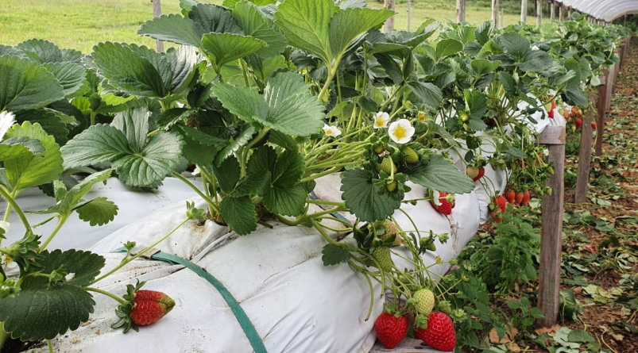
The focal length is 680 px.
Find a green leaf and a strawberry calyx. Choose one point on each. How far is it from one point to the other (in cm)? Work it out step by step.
Green leaf: pixel (276, 105), depth ≈ 59.5 cm
Strawberry calyx: pixel (127, 308), depth ≈ 54.7 cm
Difference across the image ≈ 20.7 cm
Depth difference = 59.5 − 54.7 = 4.8 cm
Straight-line distance = √(difference across the image² + depth difference²) = √(20.7² + 4.8²) = 21.2 cm
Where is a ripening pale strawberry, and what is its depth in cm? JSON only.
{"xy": [150, 307], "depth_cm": 54.9}
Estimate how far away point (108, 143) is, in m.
0.577
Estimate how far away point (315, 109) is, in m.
0.568
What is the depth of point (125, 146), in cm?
58.6
